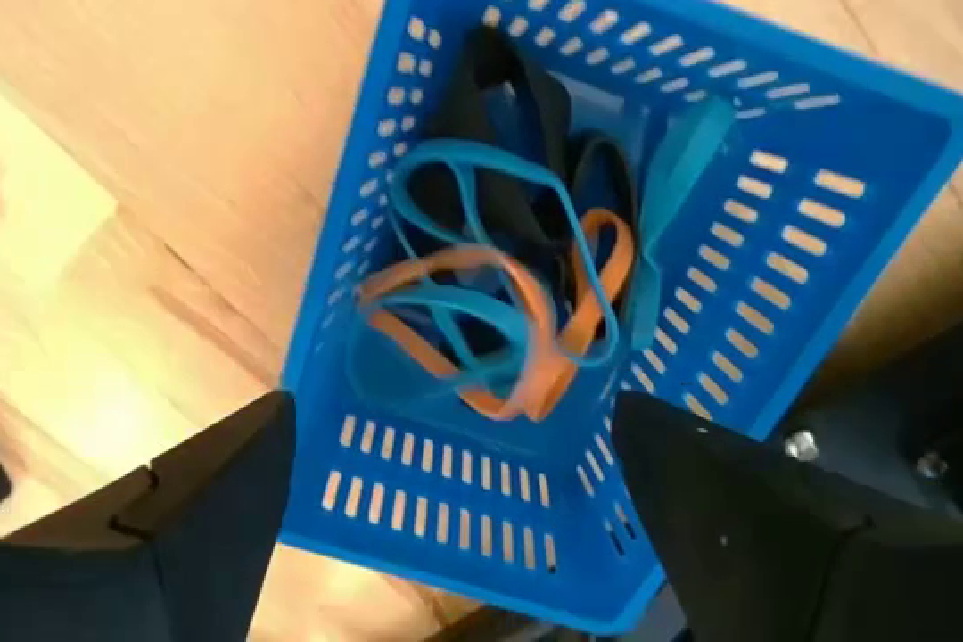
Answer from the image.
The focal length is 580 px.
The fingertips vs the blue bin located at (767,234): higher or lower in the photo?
Lower
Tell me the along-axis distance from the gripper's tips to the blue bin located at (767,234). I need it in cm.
4.9 cm
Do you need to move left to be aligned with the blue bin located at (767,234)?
No
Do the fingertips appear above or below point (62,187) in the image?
Below
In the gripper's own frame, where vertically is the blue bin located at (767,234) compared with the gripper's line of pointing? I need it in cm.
2.4 cm up
